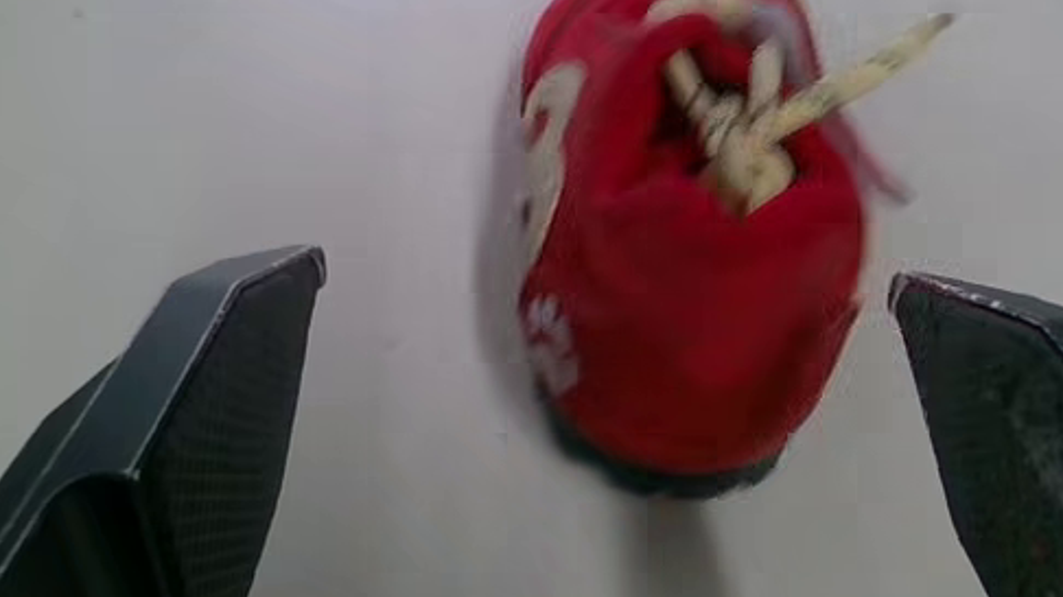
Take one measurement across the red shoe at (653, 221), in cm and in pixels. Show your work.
Actual size ≈ 5.0 cm
Edge pixels: (527, 219), (862, 225)
Apparent size = √((862 - 527)² + (225 - 219)²) = 335 px
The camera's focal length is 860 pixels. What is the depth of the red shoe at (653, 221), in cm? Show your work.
Depth = focal length × actual size / apparent size = 860 × 5.0 / 335 = 12.8 cm
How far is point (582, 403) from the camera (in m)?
0.137
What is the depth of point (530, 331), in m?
0.144
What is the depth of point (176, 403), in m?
0.065
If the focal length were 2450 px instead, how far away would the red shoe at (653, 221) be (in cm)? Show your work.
Depth = focal length × actual size / apparent size = 2450 × 5.0 / 335 = 36.6 cm
